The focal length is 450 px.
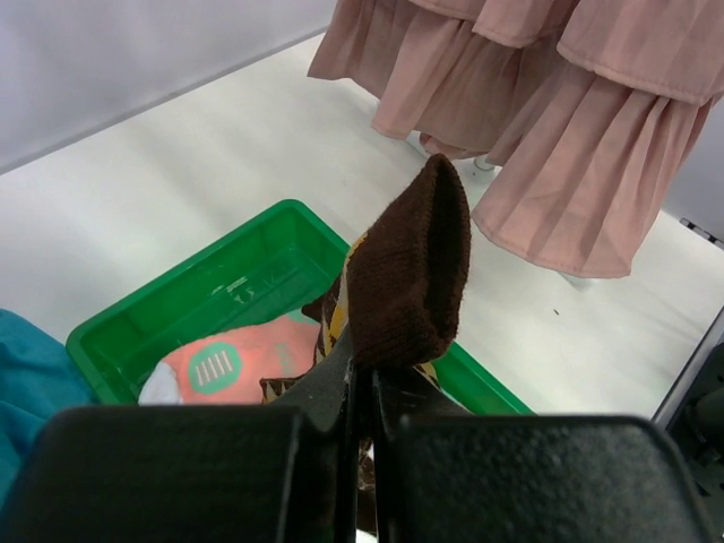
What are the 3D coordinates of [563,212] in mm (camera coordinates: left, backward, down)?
(-122, -276, -38)

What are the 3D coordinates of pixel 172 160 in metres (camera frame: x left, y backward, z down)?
(0.248, -0.558, -0.143)

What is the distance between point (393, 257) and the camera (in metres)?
0.118

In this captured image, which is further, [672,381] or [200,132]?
[200,132]

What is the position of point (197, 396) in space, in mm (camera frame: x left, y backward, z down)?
(149, -386, 108)

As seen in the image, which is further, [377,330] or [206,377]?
[206,377]

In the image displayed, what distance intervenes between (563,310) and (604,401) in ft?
0.331

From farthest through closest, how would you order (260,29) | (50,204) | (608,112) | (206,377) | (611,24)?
(260,29) → (50,204) → (206,377) → (608,112) → (611,24)

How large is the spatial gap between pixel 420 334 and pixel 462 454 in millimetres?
70

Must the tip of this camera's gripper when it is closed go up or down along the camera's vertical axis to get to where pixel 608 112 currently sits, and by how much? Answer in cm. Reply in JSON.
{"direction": "up", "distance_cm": 11.0}

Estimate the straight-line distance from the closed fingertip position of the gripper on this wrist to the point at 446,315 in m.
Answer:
0.044

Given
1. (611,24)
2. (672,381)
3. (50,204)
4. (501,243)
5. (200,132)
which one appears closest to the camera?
(611,24)

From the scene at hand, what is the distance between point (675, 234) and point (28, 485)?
67.3 cm

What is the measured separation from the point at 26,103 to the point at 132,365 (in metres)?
0.372

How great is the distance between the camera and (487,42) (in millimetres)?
332

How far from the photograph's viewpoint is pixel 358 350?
0.106 metres

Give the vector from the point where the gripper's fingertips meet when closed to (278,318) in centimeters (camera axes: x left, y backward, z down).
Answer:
(8.5, -28.0, 2.5)

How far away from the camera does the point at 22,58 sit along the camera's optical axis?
1.640 ft

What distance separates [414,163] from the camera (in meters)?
0.587

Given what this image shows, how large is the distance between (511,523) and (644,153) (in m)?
0.278

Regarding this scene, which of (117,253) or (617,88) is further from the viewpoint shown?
(117,253)

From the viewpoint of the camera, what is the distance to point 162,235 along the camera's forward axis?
497 mm

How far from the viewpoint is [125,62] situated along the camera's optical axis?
1.903ft

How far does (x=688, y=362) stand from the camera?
1.523 feet

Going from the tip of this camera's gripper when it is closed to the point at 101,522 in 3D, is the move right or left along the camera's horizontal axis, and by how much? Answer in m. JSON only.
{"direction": "left", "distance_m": 0.016}

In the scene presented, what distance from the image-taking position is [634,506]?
3.0 centimetres

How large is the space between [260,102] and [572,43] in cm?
49.2
